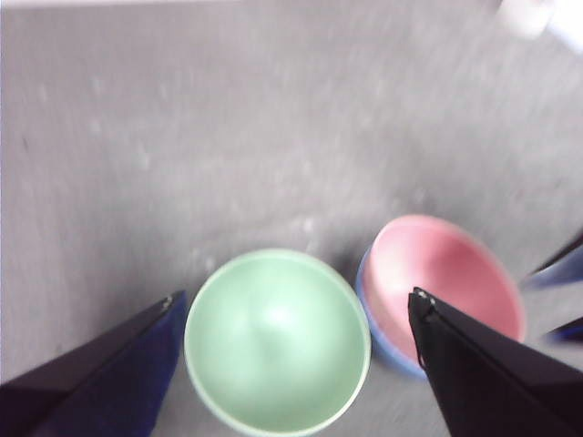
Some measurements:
the green bowl at (278, 341) horizontal side vs hand: left
EE-frame vertical error the green bowl at (278, 341): 18.3 cm down
hand lateral shift for the red bowl at (446, 283): 15.3 cm right
